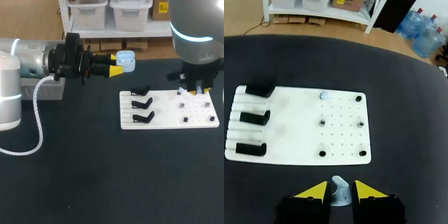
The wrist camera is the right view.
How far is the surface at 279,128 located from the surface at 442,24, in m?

2.506 m.

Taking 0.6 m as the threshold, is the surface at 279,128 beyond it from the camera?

No.

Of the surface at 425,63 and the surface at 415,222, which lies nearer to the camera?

The surface at 415,222.

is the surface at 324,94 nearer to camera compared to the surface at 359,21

Yes.

